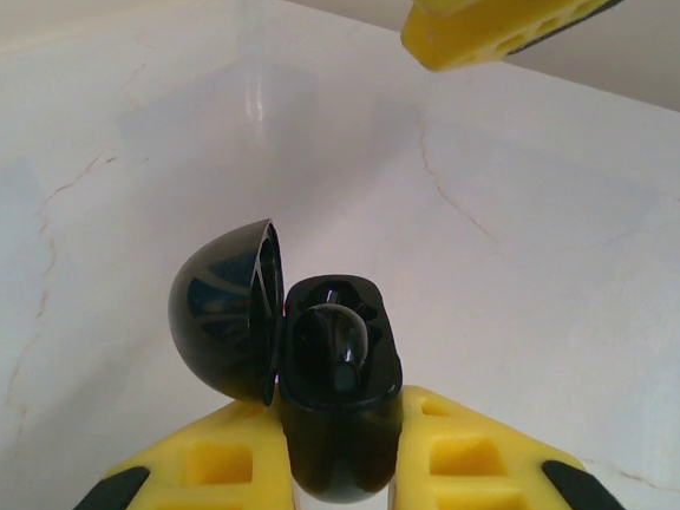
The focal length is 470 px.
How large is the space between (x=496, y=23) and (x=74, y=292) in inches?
9.15

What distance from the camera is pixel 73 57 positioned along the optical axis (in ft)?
1.48

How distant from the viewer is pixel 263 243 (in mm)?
96

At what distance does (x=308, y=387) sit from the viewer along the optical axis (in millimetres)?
72

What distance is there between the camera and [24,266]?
252mm

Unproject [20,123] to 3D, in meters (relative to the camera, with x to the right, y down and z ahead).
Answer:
(-0.250, -0.103, 0.357)

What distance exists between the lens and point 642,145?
1.355 ft

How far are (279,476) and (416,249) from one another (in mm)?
234

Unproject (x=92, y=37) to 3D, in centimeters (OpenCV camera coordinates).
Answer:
(-26.9, -23.7, 49.2)

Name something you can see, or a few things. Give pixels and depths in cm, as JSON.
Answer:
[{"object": "black charging case", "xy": [339, 396], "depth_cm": 7.0}]

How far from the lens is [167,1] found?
2.009 ft

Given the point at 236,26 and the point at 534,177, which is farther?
the point at 236,26

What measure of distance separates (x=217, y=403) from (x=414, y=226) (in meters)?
0.17

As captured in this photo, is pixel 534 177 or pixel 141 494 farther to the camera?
pixel 534 177

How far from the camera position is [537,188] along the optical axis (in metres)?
0.35

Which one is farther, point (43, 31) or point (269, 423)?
point (43, 31)

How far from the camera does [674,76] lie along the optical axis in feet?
1.67

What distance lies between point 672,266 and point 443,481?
31.1cm
